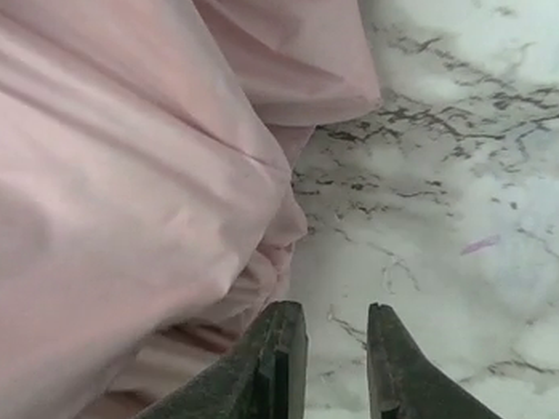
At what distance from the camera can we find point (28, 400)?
0.392 ft

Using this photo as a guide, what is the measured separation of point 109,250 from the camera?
0.126 m

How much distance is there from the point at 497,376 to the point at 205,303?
0.109m

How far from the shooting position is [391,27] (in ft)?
0.591

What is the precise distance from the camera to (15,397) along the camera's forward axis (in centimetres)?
11.9

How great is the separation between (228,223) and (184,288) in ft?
0.046

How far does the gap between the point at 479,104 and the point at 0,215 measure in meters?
0.118

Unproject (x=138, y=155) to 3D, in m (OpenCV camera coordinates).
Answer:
(-0.025, -0.009, 0.128)

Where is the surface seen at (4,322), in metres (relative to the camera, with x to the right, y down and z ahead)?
(-0.045, 0.019, 0.119)

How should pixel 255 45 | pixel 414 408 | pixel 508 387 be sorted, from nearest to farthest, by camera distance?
pixel 414 408 → pixel 255 45 → pixel 508 387

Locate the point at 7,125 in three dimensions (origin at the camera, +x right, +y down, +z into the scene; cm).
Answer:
(-4.6, -1.4, 12.4)

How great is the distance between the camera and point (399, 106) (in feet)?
0.607

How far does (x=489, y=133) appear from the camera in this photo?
0.181 m

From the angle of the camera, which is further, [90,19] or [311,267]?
[311,267]

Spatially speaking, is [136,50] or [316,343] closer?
[136,50]

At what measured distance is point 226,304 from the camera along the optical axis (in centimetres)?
15.2

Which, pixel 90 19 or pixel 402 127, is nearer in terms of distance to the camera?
pixel 90 19

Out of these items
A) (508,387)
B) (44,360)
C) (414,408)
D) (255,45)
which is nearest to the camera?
(414,408)

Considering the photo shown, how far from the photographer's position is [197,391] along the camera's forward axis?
0.097m

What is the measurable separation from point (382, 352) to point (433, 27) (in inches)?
3.96

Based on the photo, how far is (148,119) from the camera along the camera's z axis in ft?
0.417

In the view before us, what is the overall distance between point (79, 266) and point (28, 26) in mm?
43
